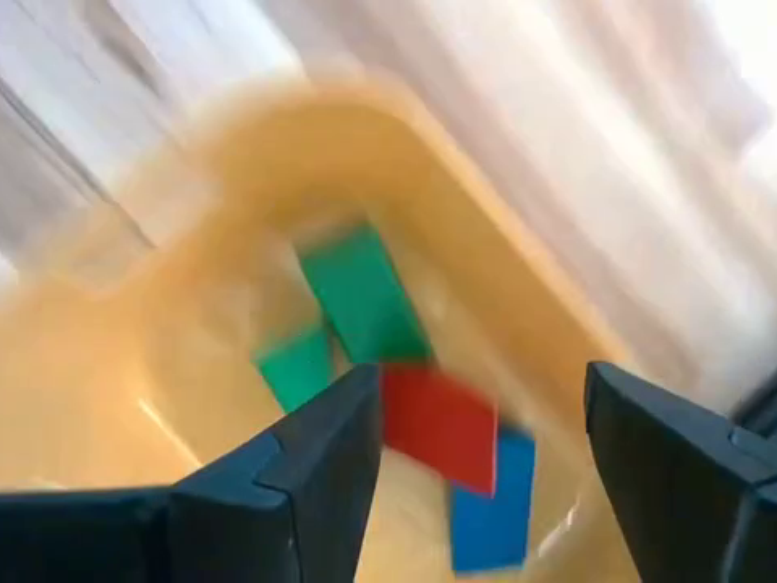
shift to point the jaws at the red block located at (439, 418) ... Left by 1.1 cm; down by 5.4 cm.
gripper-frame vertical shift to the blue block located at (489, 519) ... Down by 10.5 cm.
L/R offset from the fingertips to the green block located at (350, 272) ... Left by 4.3 cm.
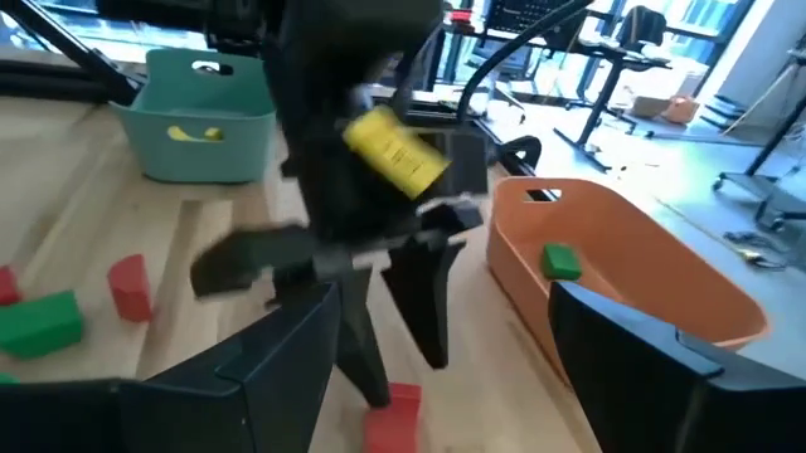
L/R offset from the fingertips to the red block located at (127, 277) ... Left by 19.8 cm.
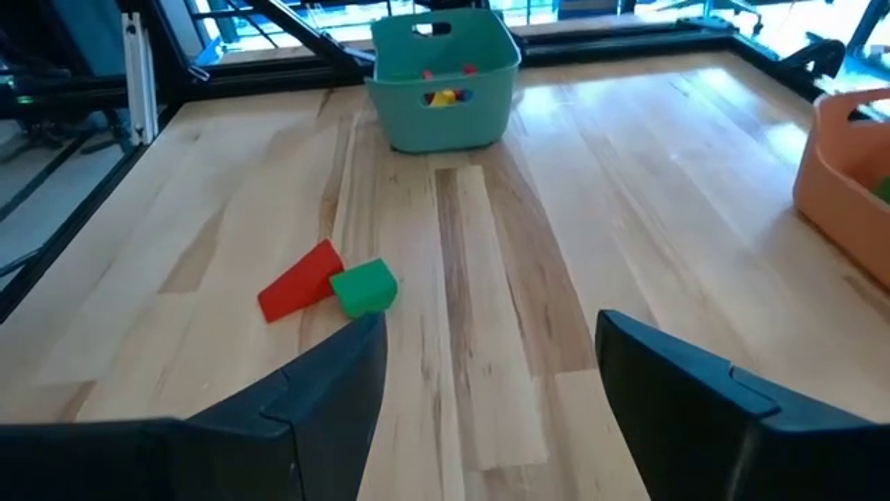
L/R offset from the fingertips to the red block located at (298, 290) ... Left by 11.8 cm.
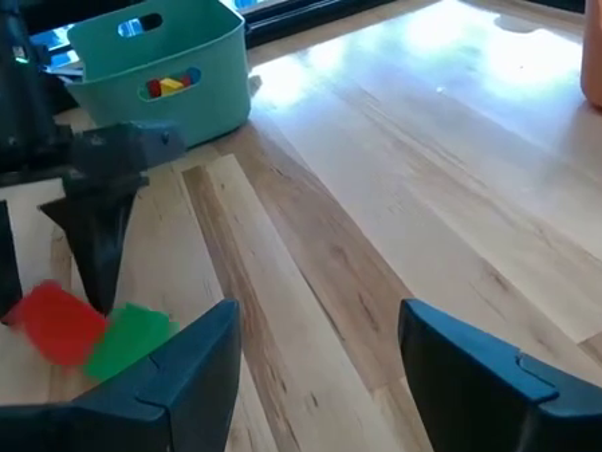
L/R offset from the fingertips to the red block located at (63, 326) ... Left by 12.0 cm.
